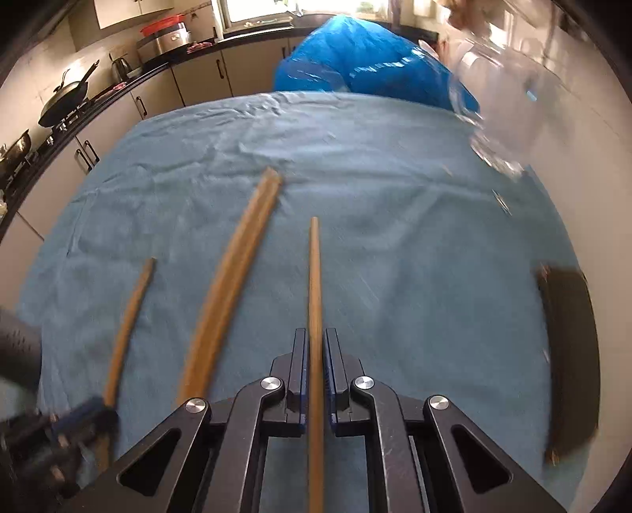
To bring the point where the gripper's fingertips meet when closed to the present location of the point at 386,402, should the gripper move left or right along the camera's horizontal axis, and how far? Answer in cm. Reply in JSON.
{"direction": "right", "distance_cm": 2.3}

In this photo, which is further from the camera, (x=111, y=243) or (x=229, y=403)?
(x=111, y=243)

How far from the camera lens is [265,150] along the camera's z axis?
0.216m

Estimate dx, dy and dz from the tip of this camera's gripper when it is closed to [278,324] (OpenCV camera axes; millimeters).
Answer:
(-20, -7, 5)

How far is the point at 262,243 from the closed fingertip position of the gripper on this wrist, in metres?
0.073

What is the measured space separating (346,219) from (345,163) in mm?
68

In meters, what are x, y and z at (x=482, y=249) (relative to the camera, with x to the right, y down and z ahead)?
(0.129, -0.018, 0.150)

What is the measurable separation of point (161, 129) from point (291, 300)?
1.225ft

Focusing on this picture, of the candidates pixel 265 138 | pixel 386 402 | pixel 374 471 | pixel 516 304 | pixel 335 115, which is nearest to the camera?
pixel 374 471

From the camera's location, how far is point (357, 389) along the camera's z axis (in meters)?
0.075

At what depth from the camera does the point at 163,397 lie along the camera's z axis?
113mm

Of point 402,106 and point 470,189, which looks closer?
point 470,189

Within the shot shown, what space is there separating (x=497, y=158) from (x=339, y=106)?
212mm

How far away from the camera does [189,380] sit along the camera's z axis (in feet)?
0.377

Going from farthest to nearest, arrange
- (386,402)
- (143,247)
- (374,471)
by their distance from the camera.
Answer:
(143,247) → (386,402) → (374,471)

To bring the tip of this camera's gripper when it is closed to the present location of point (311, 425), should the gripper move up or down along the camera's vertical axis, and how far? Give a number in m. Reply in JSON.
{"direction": "down", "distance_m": 0.040}

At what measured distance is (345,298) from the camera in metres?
0.139

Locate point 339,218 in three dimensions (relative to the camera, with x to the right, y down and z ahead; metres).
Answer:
(0.020, -0.038, 0.168)

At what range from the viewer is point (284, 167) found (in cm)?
20.0

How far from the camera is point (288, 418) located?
0.066 m

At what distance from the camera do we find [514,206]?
0.561 ft

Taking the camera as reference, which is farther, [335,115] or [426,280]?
[335,115]

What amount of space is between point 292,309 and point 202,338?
56 mm

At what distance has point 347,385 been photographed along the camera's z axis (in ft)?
0.256

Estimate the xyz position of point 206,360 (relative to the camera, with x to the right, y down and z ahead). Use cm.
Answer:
(-6.0, 5.0, 12.2)

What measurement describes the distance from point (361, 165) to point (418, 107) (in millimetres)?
200

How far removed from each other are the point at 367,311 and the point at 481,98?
77.3 cm
